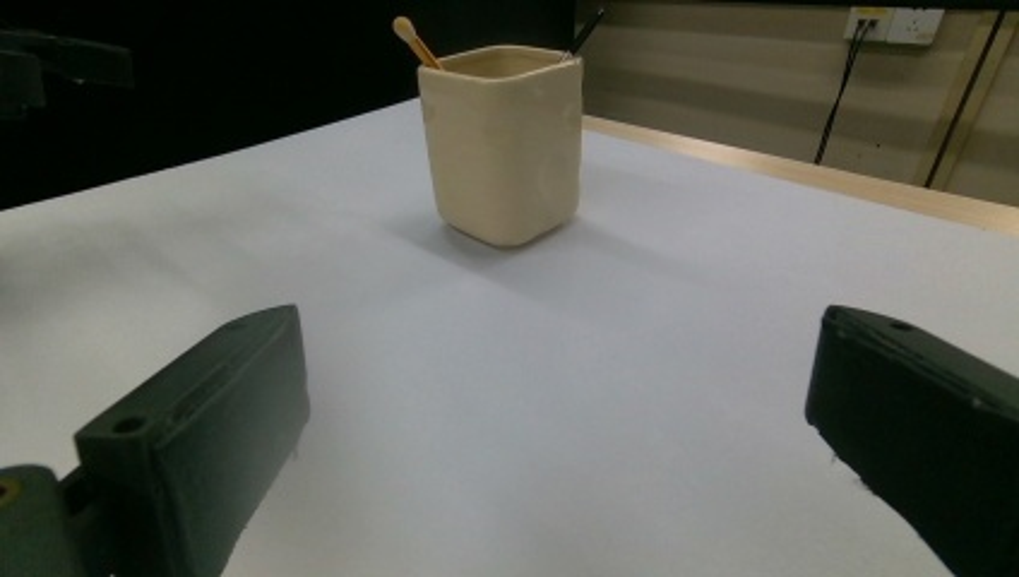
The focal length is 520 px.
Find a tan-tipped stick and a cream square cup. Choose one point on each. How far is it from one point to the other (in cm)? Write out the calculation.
Tan-tipped stick: pixel (404, 30), depth ~ 30.6 cm
Cream square cup: pixel (501, 102), depth ~ 28.5 cm
Difference in the image plane ~ 7.6 cm
Depth difference = 30.6 - 28.5 = 2.1 cm
Straight-line distance = sqrt(difference in the image plane**2 + depth difference**2) = sqrt(7.6**2 + 2.1**2) = 7.9 cm
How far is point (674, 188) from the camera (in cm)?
40.7
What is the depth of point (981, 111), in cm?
111.5
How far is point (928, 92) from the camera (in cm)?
115.2
